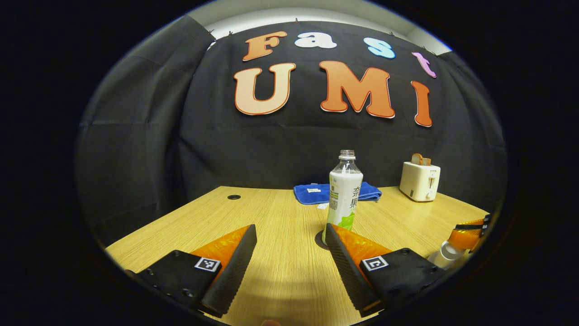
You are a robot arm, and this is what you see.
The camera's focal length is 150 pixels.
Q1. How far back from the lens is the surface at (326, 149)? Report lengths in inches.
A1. I'd say 24.7 in.

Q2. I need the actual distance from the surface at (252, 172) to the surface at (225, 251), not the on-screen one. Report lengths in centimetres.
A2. Close to 61.6 cm.

